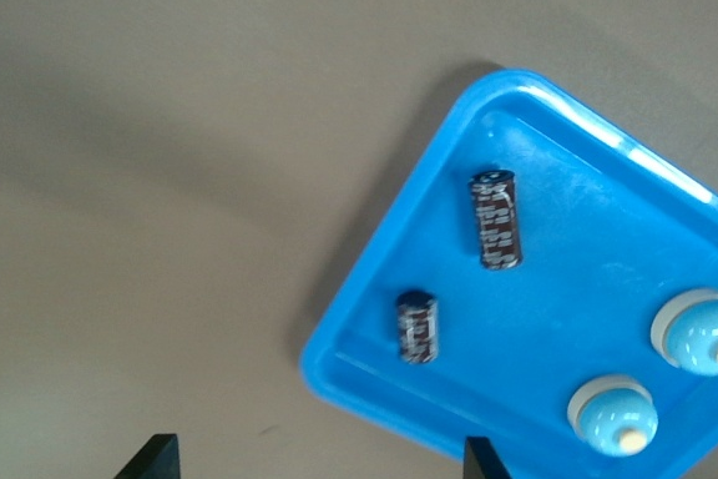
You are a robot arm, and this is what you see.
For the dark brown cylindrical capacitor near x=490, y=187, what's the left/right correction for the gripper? 9.7cm right
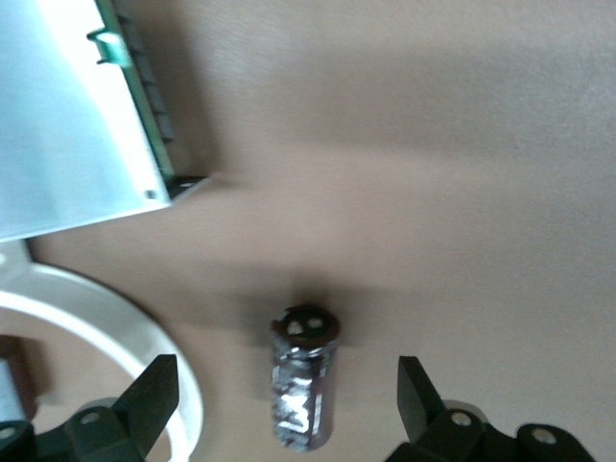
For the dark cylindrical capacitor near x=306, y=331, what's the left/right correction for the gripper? 0.8cm right
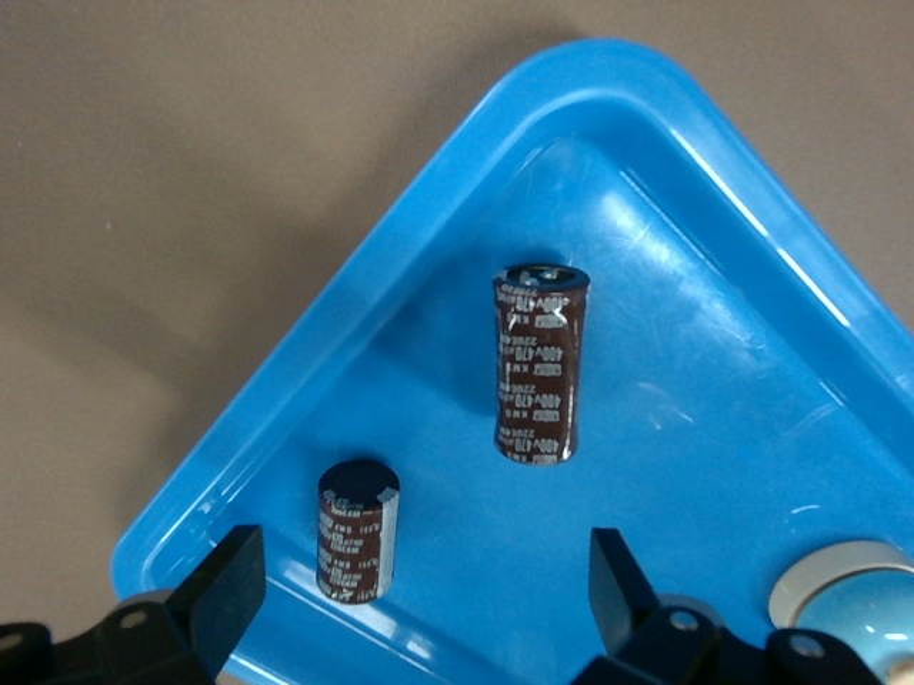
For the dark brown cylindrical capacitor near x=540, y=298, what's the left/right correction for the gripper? 3.3cm right
